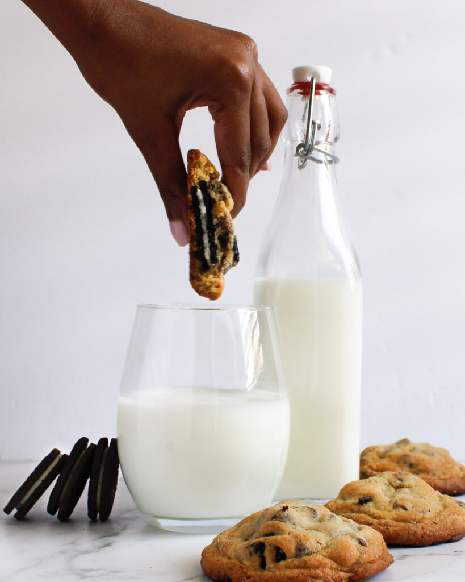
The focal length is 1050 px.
> Let me check the distance from the white ceramic stopper located at (312,72) to the metal wire clasp located at (310,140).
Around 39 mm.
> If I drew a straight line from the oreo cookie located at (103,480) to the stemless wine glass located at (201,415), how long would it be?
Around 76 mm.
> Is the stemless wine glass located at (201,415) in excess of 300 mm from the lens?
Yes.
> Find the depth of the glass bottle.
Around 604 mm.
> Range to the point at (162,63)?
Around 524 mm.
> Measure how far the point at (168,108) and the glass bottle located at (315,299) are from each other.
Around 144 mm.
